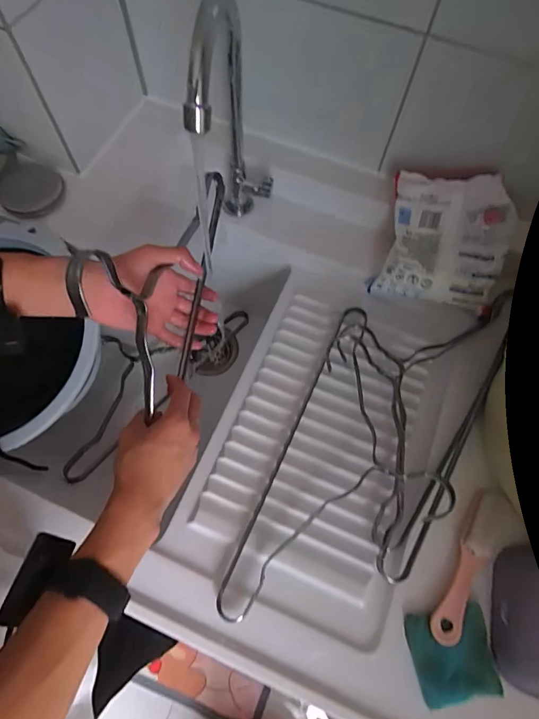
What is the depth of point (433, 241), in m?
0.510
